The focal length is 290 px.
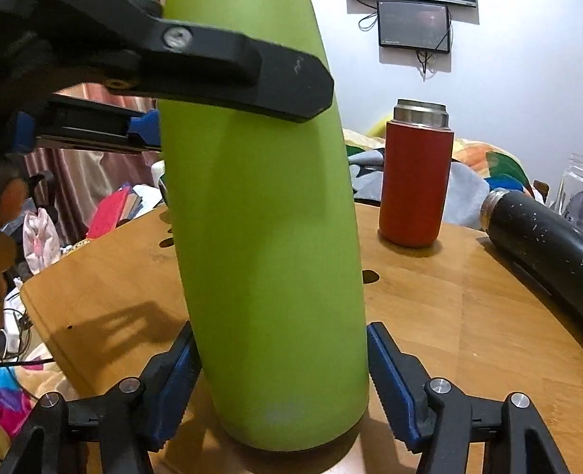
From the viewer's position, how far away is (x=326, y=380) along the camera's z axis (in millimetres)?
83

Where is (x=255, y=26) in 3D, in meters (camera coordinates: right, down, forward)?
(-0.009, -0.060, 0.067)

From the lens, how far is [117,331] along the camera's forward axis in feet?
0.53

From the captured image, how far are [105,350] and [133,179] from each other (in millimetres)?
1855

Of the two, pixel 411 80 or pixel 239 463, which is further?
pixel 411 80

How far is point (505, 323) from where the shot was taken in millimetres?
159

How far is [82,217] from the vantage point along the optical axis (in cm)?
146.0

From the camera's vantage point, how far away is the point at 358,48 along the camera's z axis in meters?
1.46

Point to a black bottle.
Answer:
(568, 267)

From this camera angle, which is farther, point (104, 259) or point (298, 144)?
point (104, 259)

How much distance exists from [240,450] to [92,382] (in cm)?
9.7

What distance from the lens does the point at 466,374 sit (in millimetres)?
129

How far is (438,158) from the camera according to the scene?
211 millimetres

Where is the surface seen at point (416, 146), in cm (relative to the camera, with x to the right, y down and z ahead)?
(9.9, -7.2, 21.1)

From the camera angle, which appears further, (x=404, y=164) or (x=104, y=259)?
(x=104, y=259)

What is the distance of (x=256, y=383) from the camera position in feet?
0.27

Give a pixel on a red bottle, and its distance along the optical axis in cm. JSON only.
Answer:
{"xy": [414, 182], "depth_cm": 22.4}

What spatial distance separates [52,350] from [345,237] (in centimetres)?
20.5

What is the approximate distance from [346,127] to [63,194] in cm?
179.6
